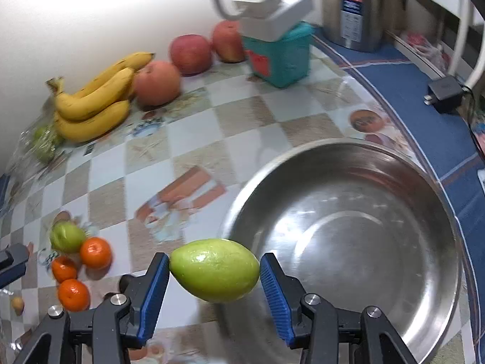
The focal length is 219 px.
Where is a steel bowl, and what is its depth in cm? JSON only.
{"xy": [339, 242], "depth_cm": 17.0}
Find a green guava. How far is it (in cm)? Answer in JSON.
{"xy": [215, 270], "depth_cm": 11.1}
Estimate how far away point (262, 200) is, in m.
0.18
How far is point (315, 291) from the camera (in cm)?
16.0
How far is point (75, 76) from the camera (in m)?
0.34
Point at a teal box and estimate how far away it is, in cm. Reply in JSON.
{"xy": [280, 60], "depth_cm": 22.0}
